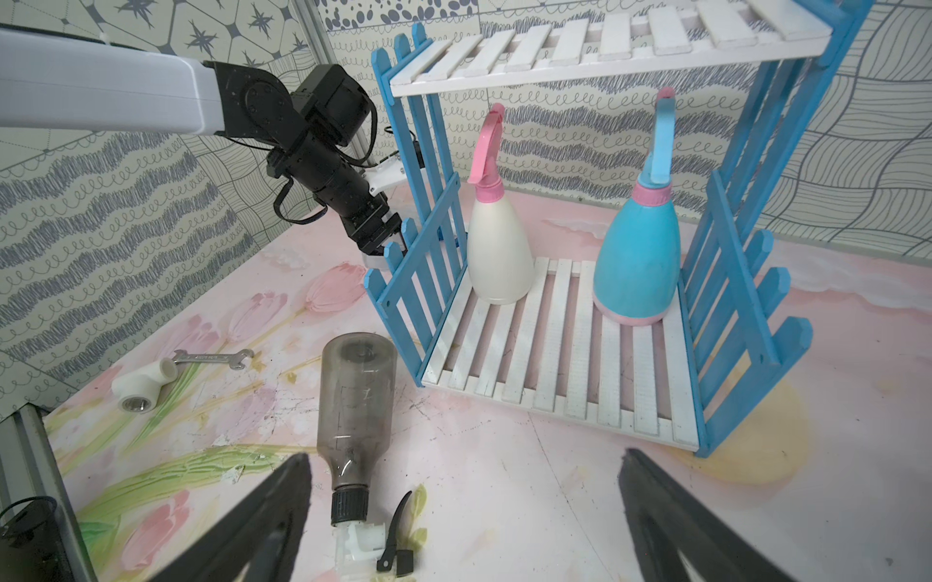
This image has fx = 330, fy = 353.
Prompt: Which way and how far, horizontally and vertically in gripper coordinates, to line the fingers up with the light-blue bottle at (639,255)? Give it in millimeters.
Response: 169 mm to the right, then 30 mm down

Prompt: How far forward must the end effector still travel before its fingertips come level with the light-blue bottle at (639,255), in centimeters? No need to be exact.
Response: approximately 23 cm

